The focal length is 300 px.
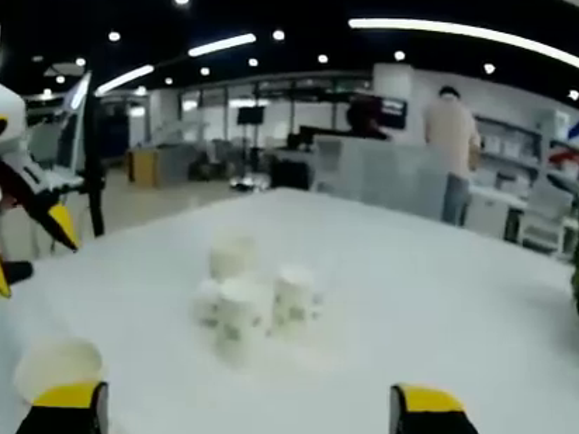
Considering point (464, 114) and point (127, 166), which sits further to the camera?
point (127, 166)

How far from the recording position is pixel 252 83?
541.1cm

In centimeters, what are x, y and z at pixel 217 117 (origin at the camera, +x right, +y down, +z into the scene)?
(-134.3, -197.8, 549.6)

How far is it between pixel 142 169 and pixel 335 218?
485.0 centimetres

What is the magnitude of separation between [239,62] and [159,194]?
3.071 m

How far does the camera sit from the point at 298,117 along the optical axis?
554.1 cm

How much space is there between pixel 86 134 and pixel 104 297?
0.501 m

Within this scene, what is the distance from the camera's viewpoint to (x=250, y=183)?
4999 mm

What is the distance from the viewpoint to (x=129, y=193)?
14.748 ft

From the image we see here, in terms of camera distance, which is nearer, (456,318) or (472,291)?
(456,318)

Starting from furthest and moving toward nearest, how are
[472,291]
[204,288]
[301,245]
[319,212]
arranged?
[319,212]
[301,245]
[472,291]
[204,288]

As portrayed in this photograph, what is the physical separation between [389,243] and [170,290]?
53.1cm

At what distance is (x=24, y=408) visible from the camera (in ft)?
0.522

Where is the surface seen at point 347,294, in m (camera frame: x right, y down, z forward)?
(0.096, 0.122, 0.466)

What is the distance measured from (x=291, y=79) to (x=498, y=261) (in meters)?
5.458

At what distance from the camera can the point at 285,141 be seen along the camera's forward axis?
17.197ft

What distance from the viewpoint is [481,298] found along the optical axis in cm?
47.9

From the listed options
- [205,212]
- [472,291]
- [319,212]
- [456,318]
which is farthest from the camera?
[319,212]

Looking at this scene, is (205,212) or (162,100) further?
(162,100)

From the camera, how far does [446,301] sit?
46.4cm

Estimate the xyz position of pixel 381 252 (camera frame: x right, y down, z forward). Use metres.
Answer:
(0.213, 0.076, 0.664)

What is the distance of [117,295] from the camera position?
392 millimetres

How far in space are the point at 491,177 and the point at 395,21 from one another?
2599mm
